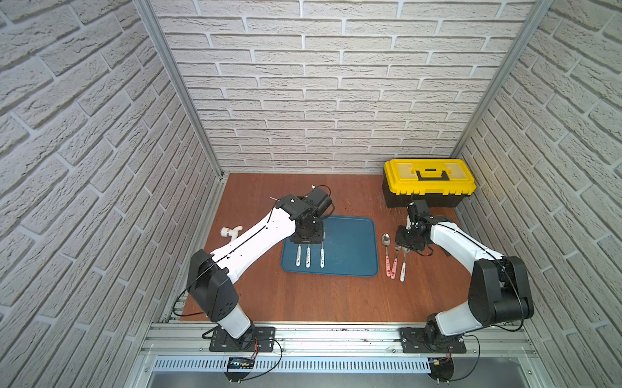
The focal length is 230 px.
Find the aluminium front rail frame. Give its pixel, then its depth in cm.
(296, 350), 74.5 cm
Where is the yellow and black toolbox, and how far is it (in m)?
(407, 183), 0.977 m
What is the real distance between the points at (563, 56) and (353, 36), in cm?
59.5
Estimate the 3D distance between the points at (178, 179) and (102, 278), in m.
0.420
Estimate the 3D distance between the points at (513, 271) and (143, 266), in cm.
97.5
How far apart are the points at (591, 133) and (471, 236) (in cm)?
58.0
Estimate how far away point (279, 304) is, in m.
0.829
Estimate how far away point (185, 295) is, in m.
0.861
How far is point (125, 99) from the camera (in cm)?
65.5
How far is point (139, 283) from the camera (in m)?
0.722
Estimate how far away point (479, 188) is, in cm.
98.3
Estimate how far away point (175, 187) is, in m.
0.898
